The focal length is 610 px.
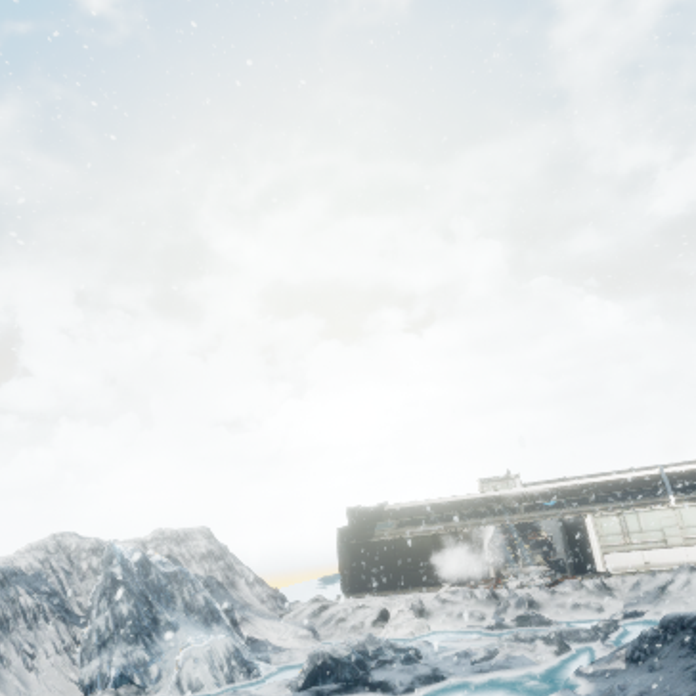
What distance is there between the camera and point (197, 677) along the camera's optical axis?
2162cm

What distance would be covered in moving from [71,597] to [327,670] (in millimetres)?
14034

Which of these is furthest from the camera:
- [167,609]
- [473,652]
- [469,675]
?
[167,609]

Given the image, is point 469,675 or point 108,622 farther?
point 108,622

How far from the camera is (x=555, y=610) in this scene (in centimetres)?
2712

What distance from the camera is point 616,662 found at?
17259mm

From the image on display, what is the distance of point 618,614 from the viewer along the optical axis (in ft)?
83.0

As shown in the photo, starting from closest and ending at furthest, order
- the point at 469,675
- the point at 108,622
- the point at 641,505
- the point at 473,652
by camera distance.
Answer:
1. the point at 469,675
2. the point at 473,652
3. the point at 108,622
4. the point at 641,505

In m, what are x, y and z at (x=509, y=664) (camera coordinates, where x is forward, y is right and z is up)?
(19.68, 4.95, -9.84)

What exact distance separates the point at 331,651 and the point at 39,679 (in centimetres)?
1107

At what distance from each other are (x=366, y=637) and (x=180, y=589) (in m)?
10.9

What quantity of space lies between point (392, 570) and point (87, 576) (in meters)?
16.0

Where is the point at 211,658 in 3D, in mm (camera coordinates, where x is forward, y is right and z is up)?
(22495, -4945, -11181)

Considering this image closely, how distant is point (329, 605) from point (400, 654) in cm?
1183

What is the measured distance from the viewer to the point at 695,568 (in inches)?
1079

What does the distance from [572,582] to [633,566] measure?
4106 mm

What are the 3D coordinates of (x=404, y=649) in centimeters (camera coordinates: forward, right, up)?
(2235, 194, -1069)

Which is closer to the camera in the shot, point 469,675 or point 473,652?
point 469,675

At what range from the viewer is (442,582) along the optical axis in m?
33.9

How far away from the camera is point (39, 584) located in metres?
26.8

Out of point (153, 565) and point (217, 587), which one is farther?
point (217, 587)

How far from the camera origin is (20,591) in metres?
25.5

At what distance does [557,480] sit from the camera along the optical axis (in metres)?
38.9
